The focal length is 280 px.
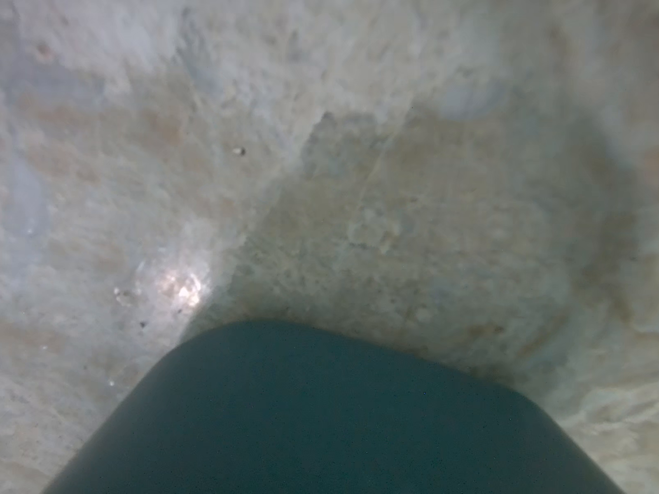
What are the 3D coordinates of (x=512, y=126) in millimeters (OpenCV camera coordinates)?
(47, -29, 71)

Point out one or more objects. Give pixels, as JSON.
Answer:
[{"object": "teal tray", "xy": [331, 406]}]

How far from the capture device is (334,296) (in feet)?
0.28

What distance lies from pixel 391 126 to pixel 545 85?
0.04 m

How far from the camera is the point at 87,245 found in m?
0.08

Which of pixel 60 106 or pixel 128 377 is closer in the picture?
pixel 60 106

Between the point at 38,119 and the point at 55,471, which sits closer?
the point at 38,119

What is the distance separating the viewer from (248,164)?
0.235 feet

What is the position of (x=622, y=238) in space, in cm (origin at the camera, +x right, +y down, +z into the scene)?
(8.8, -0.2, 8.1)

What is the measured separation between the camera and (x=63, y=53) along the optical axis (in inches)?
2.51

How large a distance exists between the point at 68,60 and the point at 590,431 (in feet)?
0.65

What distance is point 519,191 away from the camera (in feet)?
0.25

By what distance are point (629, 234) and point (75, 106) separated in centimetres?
15.2

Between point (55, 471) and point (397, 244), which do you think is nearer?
point (397, 244)

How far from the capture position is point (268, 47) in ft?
0.21

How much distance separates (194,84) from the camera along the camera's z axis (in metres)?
0.07

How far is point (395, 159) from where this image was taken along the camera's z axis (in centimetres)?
7.2

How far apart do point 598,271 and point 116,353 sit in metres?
0.15
